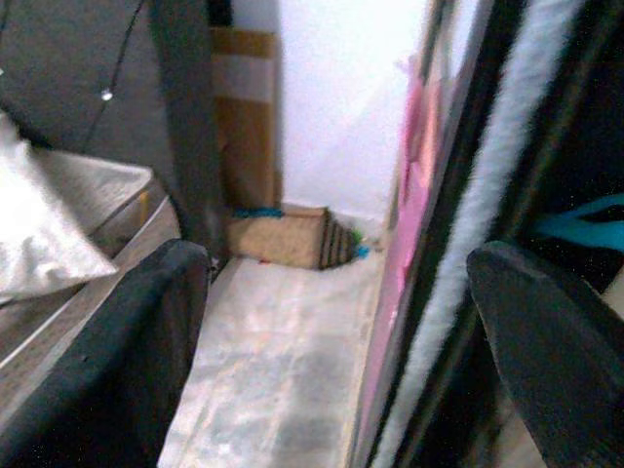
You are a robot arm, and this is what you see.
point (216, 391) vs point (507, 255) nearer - Point (507, 255)
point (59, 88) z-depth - 79.1 centimetres
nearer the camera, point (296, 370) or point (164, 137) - Point (164, 137)
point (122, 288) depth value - 6.9 centimetres
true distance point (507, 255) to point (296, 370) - 90.1 centimetres
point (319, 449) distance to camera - 80.2 centimetres
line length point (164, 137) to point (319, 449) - 70.4 centimetres
